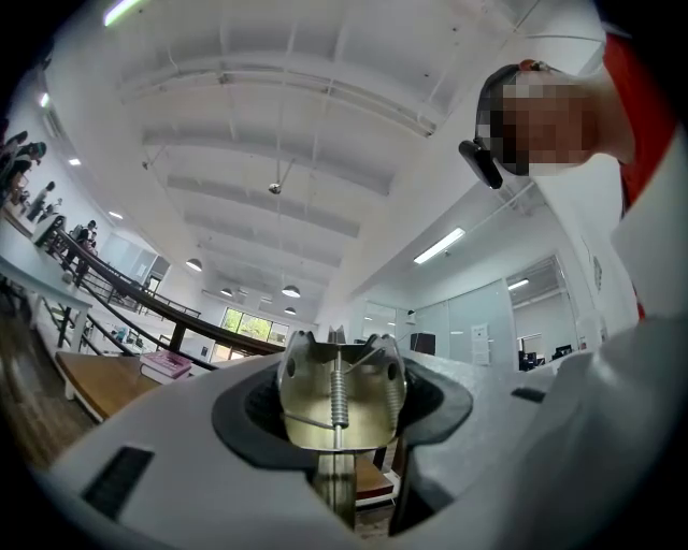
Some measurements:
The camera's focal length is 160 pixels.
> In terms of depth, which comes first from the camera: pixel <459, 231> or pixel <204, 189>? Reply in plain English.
Closer: pixel <459, 231>
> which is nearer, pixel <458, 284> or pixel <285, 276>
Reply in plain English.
Should be pixel <458, 284>.
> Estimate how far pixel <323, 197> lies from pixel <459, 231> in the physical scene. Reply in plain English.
Roughly 272 cm in a straight line.
